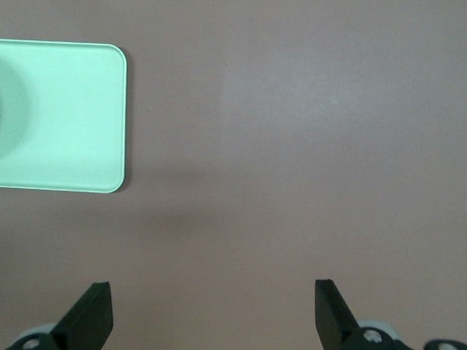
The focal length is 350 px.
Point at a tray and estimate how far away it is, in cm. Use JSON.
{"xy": [52, 135], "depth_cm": 63.1}
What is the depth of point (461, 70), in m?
0.604
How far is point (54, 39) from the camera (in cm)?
61.6
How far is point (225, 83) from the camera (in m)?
0.617
